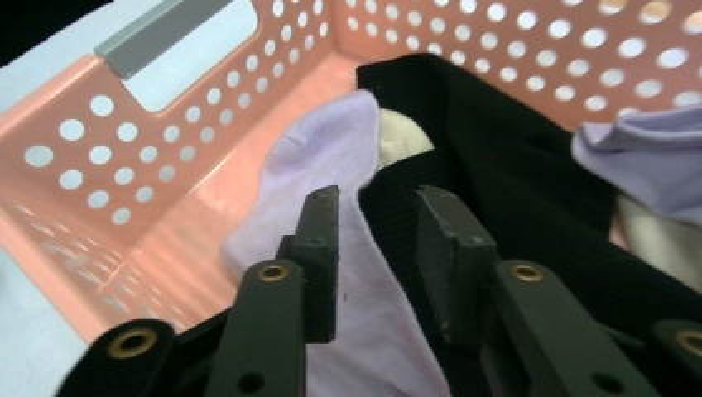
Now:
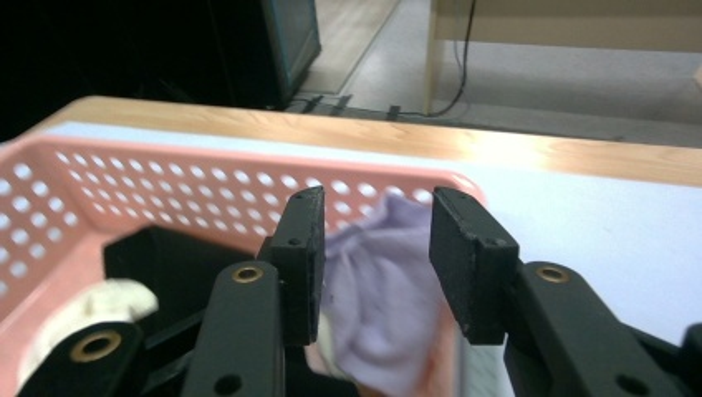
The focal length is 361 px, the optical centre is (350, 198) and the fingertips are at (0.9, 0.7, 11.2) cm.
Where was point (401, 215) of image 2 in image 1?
out of view
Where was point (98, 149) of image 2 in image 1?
out of view
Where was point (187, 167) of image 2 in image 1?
out of view
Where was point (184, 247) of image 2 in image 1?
[466, 89]
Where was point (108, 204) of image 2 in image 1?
[367, 19]
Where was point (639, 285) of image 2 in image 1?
out of view
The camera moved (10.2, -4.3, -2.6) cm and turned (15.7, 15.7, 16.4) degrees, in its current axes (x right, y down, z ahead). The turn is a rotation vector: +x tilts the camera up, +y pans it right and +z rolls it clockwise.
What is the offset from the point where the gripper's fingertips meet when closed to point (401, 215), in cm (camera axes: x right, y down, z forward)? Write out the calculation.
Match in image 1: out of view, so can't triangulate
Depth ≈ 17.9 cm
Right of the camera = (x - centre x) · depth / focal length = (401 - 350) · 17.9 / 361 = 2.5 cm
Down from the camera = (y - centre y) · depth / focal length = (215 - 198) · 17.9 / 361 = 0.8 cm
Offset = (right, down, depth) - fingertips = (2.5, 0.8, 17.9) - (0.9, 0.7, 11.2) = (1.6, 0.1, 6.7) cm
Between the fingers? no
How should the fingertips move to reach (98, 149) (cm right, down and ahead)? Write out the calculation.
Match in image 1: out of view, so can't triangulate
Depth ≈ 22.6 cm
Right of the camera = (x - centre x) · depth / focal length = (98 - 350) · 22.6 / 361 = -15.8 cm
Down from the camera = (y - centre y) · depth / focal length = (149 - 198) · 22.6 / 361 = -3.1 cm
Offset = (right, down, depth) - fingertips = (-15.8, -3.1, 22.6) - (0.9, 0.7, 11.2) = (-16.7, -3.8, 11.4) cm
Between the fingers? no
